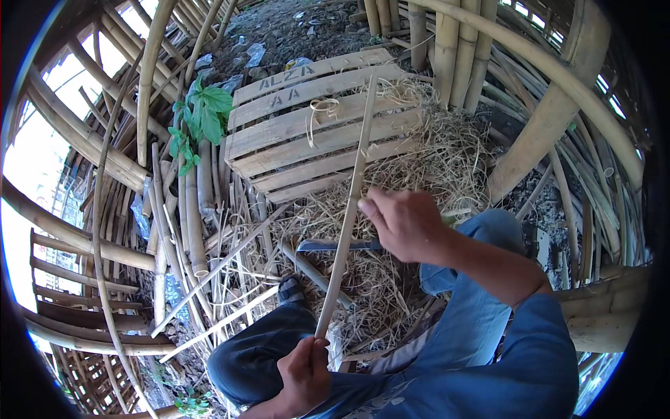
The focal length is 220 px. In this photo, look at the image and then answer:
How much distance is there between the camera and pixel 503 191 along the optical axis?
1.802ft

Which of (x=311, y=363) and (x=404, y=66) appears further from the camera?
(x=404, y=66)

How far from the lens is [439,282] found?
51.4cm

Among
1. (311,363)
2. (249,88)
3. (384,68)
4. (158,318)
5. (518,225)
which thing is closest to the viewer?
(311,363)

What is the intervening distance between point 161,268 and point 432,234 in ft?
4.23

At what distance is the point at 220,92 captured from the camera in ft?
2.74

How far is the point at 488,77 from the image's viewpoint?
3.025ft

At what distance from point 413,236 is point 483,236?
0.19m

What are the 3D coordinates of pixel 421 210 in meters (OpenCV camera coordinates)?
(0.113, 0.013, 0.252)

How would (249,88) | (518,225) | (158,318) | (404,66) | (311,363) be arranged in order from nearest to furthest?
(311,363), (518,225), (249,88), (158,318), (404,66)

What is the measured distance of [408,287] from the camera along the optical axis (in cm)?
69.0

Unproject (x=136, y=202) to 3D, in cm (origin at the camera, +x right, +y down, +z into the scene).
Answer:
(-117.2, 0.9, 88.8)

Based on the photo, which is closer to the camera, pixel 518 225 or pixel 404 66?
pixel 518 225

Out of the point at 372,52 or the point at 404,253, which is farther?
the point at 372,52

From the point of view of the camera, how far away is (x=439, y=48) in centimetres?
56.3

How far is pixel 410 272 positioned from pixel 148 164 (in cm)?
173.8

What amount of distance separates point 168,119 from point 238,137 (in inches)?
60.72

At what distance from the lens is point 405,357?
417 millimetres

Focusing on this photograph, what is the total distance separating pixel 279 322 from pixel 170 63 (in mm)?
2293

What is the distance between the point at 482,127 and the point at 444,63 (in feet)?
1.36

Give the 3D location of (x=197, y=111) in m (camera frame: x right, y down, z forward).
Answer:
(-0.715, -0.478, 0.914)

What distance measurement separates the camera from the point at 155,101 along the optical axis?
1.25 m

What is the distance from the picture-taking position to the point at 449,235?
9.39 inches
